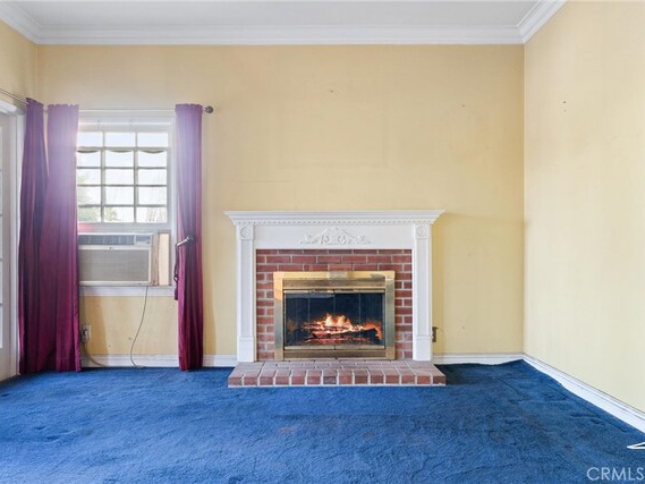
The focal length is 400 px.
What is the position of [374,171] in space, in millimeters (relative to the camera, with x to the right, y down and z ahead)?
(417, -561, 3184)

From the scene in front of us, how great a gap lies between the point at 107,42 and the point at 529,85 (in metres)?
3.35

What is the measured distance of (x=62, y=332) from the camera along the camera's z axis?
3.05m

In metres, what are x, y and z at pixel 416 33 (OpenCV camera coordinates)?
(0.74, -1.65, 3.15)

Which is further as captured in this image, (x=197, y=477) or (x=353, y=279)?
(x=353, y=279)

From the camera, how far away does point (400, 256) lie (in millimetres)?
3130

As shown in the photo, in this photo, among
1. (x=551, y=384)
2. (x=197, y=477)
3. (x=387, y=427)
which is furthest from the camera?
(x=551, y=384)

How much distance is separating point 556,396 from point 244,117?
297 cm

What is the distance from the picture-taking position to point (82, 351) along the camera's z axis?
10.4ft

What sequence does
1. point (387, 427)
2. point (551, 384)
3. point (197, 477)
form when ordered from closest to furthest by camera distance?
point (197, 477) < point (387, 427) < point (551, 384)

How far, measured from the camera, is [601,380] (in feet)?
7.76

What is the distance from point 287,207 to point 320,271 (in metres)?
0.57

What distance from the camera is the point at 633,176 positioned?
212 centimetres

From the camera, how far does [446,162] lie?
319cm

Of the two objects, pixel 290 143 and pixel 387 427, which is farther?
pixel 290 143

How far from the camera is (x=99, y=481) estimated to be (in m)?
1.69

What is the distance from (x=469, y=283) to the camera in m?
3.21

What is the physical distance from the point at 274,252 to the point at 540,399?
6.75 ft

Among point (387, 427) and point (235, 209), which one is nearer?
point (387, 427)

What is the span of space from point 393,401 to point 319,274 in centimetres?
108

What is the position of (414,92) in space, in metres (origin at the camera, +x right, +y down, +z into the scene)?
(0.73, -1.20, 3.19)

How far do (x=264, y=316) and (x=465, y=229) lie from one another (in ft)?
5.72

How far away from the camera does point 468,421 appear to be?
2218 mm
